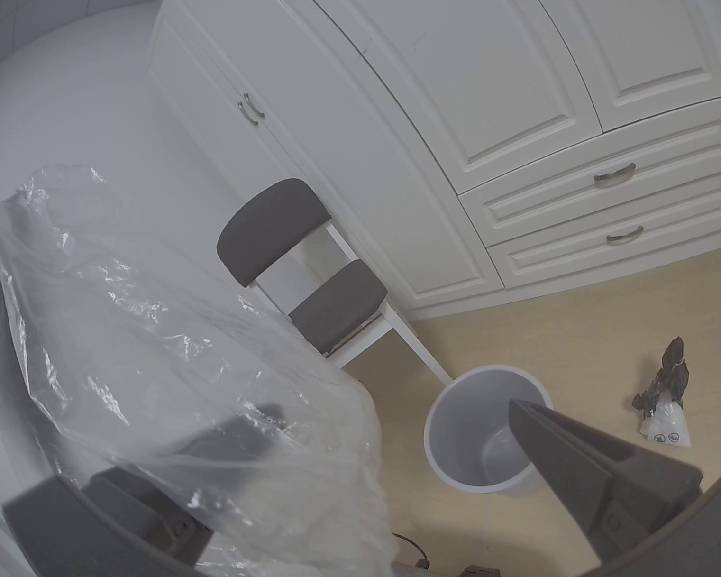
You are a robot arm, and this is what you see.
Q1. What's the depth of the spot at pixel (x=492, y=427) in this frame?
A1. 48.8 cm.

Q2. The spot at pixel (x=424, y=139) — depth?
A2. 54.6 cm, roughly.

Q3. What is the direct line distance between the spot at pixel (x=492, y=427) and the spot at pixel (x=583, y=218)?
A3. About 58.0 cm.

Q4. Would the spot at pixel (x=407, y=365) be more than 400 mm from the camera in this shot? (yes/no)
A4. Yes.

